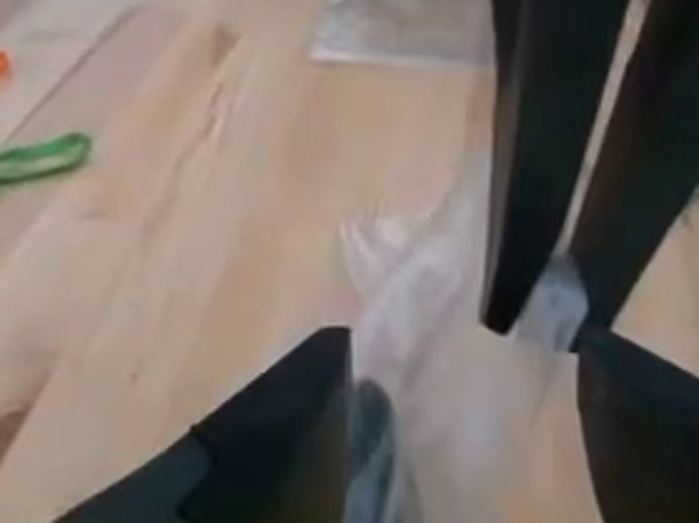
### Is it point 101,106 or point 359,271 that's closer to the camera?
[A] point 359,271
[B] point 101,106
A

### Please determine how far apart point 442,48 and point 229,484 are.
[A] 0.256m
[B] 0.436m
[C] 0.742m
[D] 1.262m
B

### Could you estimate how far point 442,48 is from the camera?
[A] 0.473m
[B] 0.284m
A

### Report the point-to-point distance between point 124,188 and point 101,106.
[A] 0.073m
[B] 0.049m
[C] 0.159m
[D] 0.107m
A

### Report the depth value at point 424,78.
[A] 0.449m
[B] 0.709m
A

